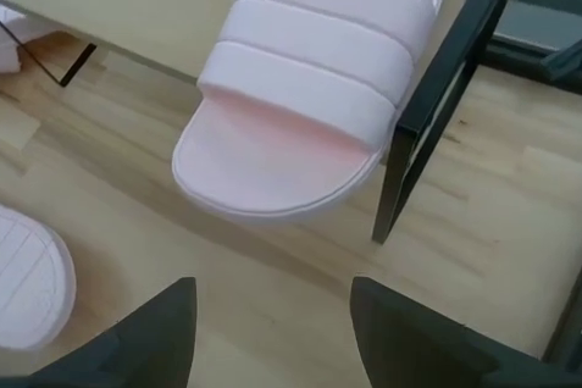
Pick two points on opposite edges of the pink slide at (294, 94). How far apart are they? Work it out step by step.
True size ≈ 9.2 cm
Edges: (208, 62), (392, 131)
Size in the image = √((392 - 208)² + (131 - 62)²) = 197 px
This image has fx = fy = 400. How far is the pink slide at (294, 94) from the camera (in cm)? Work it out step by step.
Depth = focal length × true size / size in the image = 400 × 9.2 / 197 = 18.7 cm
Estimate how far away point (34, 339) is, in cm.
31.4
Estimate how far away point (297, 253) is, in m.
0.357
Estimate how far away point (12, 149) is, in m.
0.468
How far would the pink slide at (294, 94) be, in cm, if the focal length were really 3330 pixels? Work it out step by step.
Depth = focal length × true size / size in the image = 3330 × 9.2 / 197 = 155.5 cm
